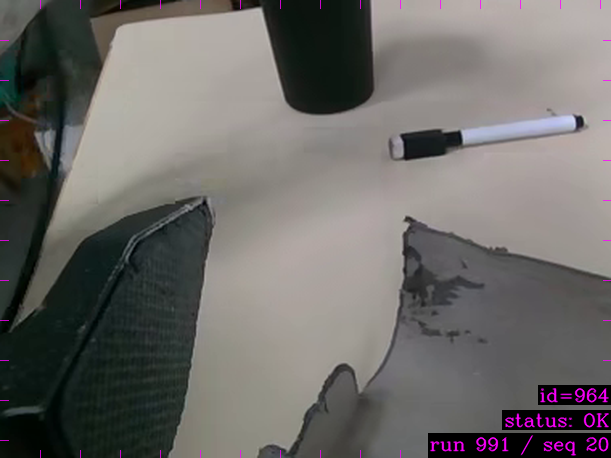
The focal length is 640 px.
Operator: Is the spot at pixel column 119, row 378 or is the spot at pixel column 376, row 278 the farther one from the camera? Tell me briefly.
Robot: The spot at pixel column 376, row 278 is further away.
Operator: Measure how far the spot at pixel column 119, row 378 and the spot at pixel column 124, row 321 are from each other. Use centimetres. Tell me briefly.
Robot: roughly 0.6 centimetres
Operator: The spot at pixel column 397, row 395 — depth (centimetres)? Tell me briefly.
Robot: 21.7 centimetres, roughly.
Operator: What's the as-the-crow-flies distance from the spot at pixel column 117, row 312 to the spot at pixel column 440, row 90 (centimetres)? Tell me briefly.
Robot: 36.2 centimetres
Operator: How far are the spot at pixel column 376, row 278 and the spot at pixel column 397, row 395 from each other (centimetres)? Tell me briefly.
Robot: That's roughly 6.2 centimetres.
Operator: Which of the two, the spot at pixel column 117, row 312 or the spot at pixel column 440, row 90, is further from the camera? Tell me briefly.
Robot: The more distant is the spot at pixel column 440, row 90.
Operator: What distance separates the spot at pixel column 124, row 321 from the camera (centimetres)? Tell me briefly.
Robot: Estimated at 7.1 centimetres.
